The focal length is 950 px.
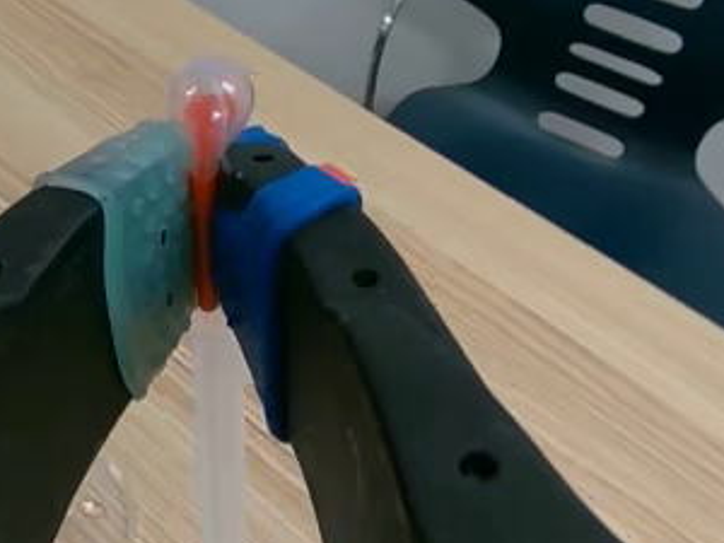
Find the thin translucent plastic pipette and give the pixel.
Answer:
(215,491)

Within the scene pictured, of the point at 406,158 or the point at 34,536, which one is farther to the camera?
the point at 406,158

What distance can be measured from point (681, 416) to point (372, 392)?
38.4 cm

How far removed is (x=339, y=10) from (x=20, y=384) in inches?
45.70

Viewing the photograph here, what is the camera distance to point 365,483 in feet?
0.25

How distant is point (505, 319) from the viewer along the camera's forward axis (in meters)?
0.45

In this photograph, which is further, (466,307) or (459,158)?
(459,158)

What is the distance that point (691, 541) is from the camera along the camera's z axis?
382 mm

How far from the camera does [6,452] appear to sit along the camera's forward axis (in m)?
0.09

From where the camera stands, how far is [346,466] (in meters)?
0.08

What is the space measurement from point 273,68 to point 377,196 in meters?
0.12

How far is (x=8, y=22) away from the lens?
518 millimetres

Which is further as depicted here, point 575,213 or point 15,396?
point 575,213

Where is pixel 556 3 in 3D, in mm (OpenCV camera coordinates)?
(221, -305, 1062)

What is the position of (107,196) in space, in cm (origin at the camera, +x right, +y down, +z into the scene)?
(-2.7, -0.8, 10.0)

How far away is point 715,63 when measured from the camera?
3.413 ft

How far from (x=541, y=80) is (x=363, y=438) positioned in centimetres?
112.2

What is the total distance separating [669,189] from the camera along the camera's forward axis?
3.730ft
